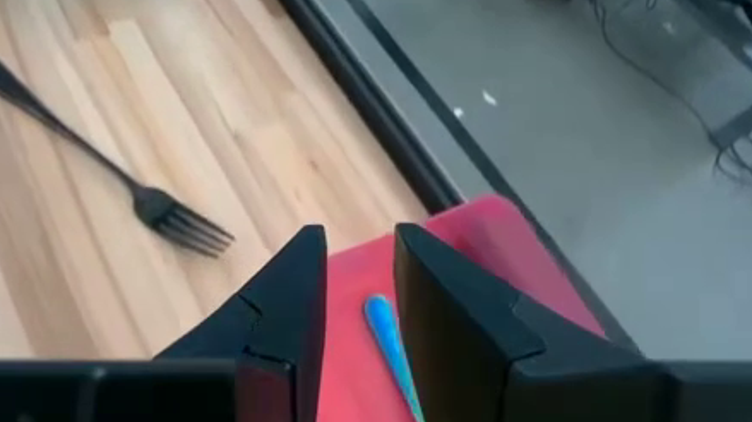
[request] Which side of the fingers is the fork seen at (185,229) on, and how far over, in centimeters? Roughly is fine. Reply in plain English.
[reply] For the fingers to line up with the fork seen at (185,229), the hand should shift 9 cm to the left.
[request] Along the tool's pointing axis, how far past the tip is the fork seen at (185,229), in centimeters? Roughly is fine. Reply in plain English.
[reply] The fork seen at (185,229) lies ahead of the gripper tips, along the gripper axis, by 21 cm.
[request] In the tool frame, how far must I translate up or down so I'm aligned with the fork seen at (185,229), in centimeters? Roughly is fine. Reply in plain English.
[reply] The up/down move of the end effector in its own frame that lines it up with the fork seen at (185,229) is 11 cm down.
